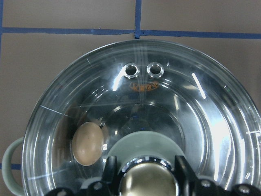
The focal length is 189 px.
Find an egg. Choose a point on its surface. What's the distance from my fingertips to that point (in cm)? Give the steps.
Where the fingertips would meet: at (145, 167), depth ≈ 16.0 cm
Egg: at (87, 144), depth ≈ 24.4 cm
Ahead = object depth - fingertip depth = 24.4 - 16.0 = 8.4 cm
Right of the fingertips ≈ -7.0 cm
Down from the fingertips ≈ 0.1 cm
Straight-line distance = sqrt(ahead^2 + right^2 + down^2) = sqrt(8.4^2 + (-7.0)^2 + 0.1^2) = 10.9 cm
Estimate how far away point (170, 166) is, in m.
0.133
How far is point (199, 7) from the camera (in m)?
0.328
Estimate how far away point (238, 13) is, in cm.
32.7
